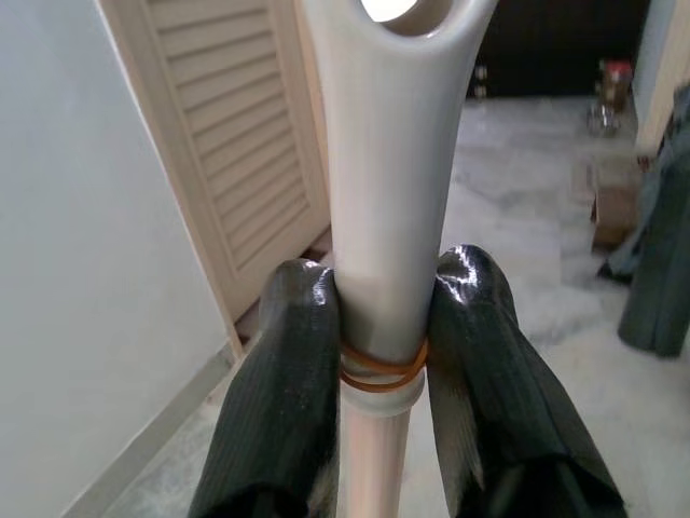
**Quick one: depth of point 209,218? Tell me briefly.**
Somewhere near 44.5 inches.

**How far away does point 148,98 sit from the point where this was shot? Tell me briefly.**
Roughly 32.8 inches from the viewpoint.

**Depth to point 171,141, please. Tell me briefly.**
39.2 inches from the camera.

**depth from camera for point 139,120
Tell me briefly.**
Depth: 32.5 inches.

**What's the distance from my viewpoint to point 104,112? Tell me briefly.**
30.3 inches.

